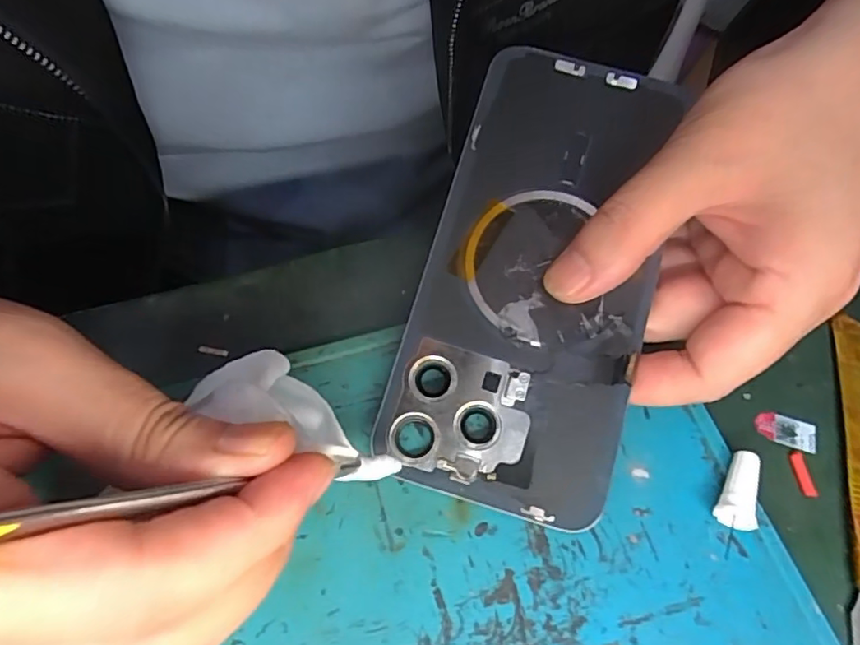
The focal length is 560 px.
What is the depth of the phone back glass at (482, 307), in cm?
18.7
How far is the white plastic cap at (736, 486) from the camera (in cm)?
17.4
